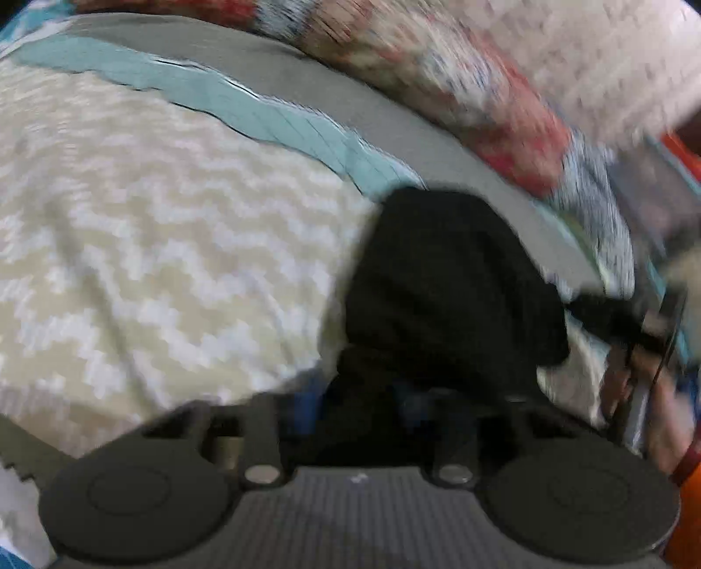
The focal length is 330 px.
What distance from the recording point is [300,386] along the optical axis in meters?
0.142

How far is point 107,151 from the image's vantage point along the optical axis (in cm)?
13.9

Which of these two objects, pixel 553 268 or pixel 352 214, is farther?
pixel 553 268

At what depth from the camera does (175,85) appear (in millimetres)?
210

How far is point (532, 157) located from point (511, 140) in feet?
0.217

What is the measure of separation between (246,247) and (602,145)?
1.521m

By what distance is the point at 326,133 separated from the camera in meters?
0.284

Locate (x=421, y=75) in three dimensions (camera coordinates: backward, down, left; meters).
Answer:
(-0.397, -0.337, -0.092)

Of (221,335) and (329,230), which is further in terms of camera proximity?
(329,230)

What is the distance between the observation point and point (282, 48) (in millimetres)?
338

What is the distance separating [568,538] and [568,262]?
61.2 centimetres

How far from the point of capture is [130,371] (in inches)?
3.92

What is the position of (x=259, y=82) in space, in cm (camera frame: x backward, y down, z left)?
(-27.5, -23.0, 10.5)

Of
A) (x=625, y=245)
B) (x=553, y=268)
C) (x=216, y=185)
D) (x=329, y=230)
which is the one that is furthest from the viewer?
(x=625, y=245)

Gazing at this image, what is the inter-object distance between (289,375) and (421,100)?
47.0cm

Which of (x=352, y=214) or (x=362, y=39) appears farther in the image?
(x=362, y=39)

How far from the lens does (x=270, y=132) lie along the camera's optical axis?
240mm

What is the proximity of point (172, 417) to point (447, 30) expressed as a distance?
0.682 meters

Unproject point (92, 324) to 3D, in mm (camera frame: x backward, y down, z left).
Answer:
(-97, 9, 106)

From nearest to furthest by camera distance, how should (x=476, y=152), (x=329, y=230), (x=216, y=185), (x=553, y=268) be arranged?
(x=216, y=185)
(x=329, y=230)
(x=553, y=268)
(x=476, y=152)

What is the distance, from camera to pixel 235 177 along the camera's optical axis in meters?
0.191

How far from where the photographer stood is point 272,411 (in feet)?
0.284

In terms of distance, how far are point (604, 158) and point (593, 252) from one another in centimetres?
79.6
